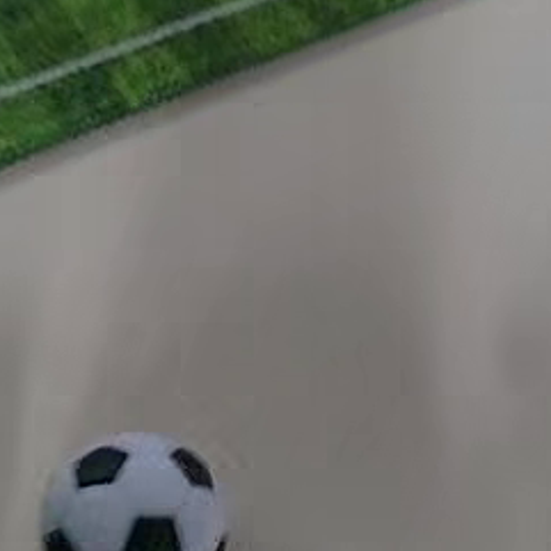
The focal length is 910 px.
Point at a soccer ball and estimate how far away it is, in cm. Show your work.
Position in the image: (133, 524)
Edges: (42, 526), (225, 526)
Size in the image = 225 − 42 = 183 px
Physical size ≈ 2.1 cm
Depth = focal length × physical size ÷ size in the image = 910 × 2.1 ÷ 183 = 10.4 cm
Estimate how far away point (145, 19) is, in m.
0.16
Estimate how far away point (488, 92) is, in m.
0.16
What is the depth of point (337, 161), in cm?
15.3
